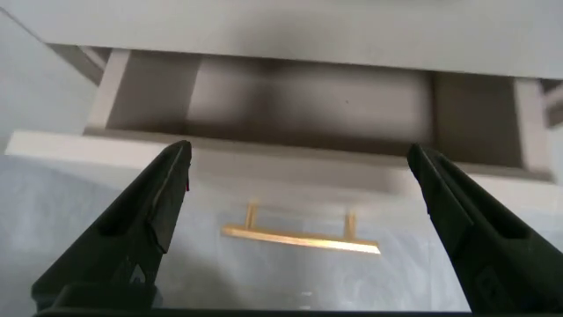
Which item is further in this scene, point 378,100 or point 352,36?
point 378,100

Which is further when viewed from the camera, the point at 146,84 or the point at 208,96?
the point at 208,96

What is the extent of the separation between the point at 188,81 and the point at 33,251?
2.309ft

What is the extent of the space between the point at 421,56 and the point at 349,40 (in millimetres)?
54

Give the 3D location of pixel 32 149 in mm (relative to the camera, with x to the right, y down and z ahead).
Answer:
(-170, -5, 197)

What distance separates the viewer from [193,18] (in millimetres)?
179

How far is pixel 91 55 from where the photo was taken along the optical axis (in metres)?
0.235

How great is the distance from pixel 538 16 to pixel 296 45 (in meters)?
0.137

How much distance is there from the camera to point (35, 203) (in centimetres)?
76.2

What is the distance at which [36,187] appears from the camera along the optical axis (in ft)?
2.543

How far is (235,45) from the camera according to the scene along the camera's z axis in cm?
20.0

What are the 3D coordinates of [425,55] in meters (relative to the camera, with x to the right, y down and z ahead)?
(0.099, -0.070, 0.196)

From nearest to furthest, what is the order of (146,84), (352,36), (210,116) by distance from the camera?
(352,36) → (146,84) → (210,116)

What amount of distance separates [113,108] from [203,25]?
10.9 centimetres

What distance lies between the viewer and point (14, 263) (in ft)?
2.362

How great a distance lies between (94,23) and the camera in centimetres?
19.0

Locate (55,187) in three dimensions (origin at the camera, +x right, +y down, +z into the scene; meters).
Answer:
(-0.604, 0.081, 0.771)

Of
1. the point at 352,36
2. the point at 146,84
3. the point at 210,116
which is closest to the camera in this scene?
the point at 352,36

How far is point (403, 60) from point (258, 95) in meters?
0.230

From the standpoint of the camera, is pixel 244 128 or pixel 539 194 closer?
pixel 539 194

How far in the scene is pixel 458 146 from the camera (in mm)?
314

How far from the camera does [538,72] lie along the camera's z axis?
202mm

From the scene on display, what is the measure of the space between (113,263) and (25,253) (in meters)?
0.919
